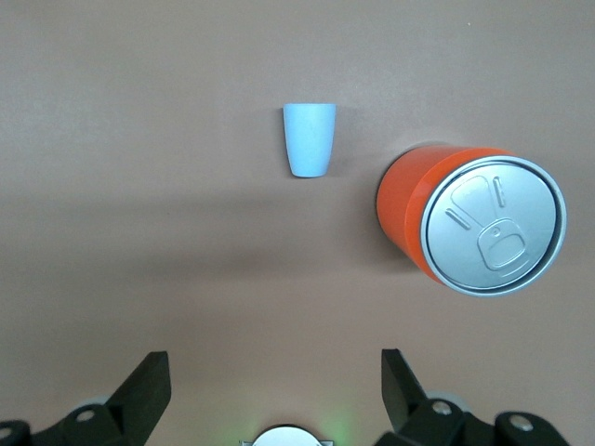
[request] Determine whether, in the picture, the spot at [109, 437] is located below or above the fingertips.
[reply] below
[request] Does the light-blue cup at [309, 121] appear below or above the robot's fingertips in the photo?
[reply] above
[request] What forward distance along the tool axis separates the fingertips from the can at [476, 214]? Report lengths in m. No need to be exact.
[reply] 0.24
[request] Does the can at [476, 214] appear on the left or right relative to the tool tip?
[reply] right
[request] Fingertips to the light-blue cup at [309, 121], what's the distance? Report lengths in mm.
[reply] 401
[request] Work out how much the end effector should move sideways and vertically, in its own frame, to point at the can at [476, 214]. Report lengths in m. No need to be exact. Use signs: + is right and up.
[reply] [0.21, 0.04]
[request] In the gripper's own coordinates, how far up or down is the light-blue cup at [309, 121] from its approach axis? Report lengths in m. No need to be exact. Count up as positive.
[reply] 0.16
